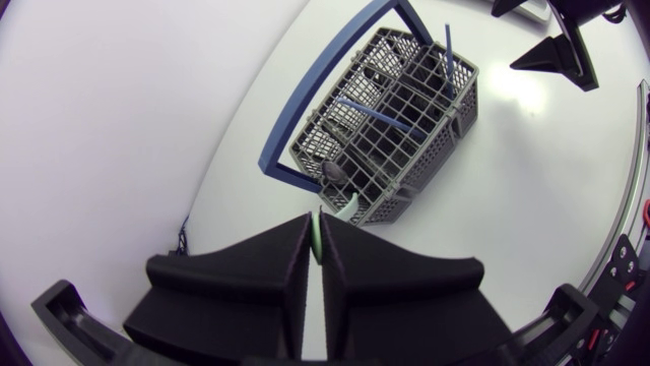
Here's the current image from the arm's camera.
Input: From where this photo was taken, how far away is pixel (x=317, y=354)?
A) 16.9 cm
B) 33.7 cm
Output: B
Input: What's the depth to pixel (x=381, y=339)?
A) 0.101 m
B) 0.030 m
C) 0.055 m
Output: B
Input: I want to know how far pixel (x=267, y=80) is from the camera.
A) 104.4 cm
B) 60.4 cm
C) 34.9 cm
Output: B
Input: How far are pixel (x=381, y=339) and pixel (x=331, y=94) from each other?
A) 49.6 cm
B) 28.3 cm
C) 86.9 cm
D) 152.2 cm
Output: B
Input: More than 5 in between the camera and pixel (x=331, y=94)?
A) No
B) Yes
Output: B
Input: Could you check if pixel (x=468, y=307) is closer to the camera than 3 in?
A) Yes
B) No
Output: A
